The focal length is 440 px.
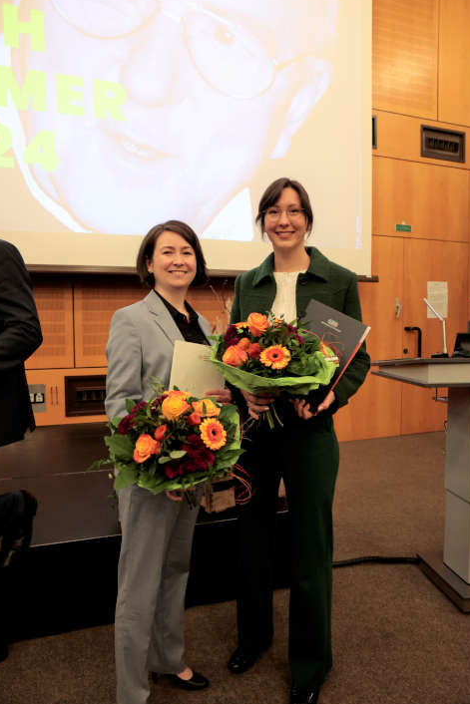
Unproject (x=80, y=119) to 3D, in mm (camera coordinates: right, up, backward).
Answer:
(-1124, 1693, -3233)

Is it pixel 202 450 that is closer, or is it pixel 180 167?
pixel 202 450

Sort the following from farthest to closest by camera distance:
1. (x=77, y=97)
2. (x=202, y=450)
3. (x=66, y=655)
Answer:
(x=77, y=97), (x=66, y=655), (x=202, y=450)

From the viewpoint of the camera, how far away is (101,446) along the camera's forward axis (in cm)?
287

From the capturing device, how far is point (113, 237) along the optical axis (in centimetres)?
343

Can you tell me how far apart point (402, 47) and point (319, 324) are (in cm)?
458

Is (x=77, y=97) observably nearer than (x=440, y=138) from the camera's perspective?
Yes

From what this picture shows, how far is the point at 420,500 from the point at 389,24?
14.7ft

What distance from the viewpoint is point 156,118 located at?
3410mm

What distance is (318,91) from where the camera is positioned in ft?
12.6

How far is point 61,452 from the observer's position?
2.76 meters

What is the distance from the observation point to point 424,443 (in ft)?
14.5

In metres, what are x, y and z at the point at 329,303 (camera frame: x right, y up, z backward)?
(0.30, 0.15, -1.40)

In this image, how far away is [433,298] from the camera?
4.75m

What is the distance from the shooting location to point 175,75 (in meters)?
3.42

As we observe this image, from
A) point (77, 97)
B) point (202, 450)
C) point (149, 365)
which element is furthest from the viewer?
point (77, 97)

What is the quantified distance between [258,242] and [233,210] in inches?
13.6

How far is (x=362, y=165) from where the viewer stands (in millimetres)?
4064

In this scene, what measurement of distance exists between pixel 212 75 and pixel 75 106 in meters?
1.09

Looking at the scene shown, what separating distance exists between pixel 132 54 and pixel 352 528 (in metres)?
3.63

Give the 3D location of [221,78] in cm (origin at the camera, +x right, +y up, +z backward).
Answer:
(-11, 217, -352)

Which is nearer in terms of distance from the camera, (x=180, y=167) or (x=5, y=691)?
(x=5, y=691)

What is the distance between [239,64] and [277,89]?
0.37 m
